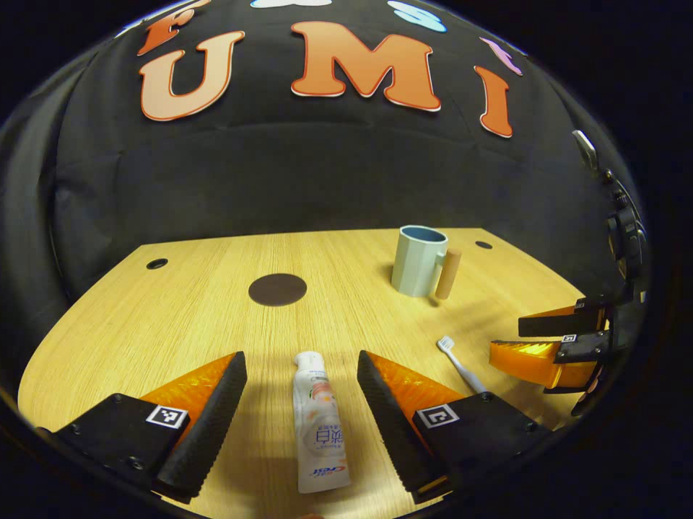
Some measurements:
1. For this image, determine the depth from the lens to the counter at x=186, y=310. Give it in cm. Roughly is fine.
25 centimetres
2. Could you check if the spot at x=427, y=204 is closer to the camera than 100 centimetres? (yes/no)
Yes
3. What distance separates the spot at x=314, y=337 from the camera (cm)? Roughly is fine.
24 centimetres
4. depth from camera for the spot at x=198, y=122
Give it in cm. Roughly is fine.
37 centimetres
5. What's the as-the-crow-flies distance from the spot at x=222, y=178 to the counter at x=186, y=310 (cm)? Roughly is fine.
39 centimetres
